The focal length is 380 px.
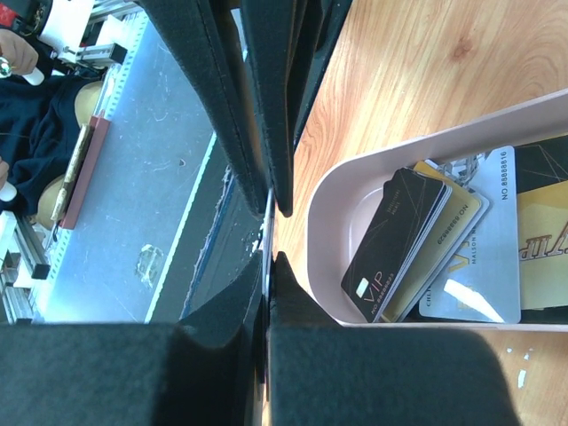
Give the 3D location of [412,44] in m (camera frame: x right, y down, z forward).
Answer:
(0.093, -0.123, 0.276)

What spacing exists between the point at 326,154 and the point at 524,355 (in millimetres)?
189

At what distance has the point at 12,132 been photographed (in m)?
0.929

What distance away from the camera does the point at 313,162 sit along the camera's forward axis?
31.6 centimetres

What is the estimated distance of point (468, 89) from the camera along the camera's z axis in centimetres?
23.9

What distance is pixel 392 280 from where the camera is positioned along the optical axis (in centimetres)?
20.4

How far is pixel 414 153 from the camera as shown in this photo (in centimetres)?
22.4

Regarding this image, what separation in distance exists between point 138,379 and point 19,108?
1148mm

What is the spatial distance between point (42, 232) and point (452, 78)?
89.3 cm

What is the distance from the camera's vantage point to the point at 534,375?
7.20 inches

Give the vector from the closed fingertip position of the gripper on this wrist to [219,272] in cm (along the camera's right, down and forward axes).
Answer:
(-5.7, 3.8, 21.8)

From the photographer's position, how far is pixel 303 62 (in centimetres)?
12.9

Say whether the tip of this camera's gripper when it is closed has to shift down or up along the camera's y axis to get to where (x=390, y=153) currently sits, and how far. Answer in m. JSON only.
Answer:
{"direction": "up", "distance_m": 0.054}

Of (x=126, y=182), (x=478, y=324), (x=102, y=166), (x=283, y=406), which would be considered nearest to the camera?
(x=283, y=406)

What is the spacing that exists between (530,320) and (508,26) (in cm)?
17.6

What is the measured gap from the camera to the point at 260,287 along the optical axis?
10.4 cm

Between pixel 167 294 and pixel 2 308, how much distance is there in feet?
2.033

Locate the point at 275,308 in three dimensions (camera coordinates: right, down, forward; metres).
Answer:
(-0.002, 0.022, 0.089)

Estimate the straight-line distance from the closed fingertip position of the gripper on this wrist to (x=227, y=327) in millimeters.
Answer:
72

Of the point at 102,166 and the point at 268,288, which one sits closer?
the point at 268,288

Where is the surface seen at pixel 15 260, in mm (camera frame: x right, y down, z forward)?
(-617, 109, 874)

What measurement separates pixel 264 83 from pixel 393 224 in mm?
151

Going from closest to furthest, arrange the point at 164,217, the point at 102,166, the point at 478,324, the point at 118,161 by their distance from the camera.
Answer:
1. the point at 478,324
2. the point at 164,217
3. the point at 118,161
4. the point at 102,166

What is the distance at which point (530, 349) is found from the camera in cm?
18.6

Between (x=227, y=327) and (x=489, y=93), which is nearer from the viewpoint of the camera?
(x=227, y=327)

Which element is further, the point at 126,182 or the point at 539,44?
the point at 126,182

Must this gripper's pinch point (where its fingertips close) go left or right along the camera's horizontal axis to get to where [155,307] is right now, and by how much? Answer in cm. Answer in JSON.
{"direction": "left", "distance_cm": 13.7}
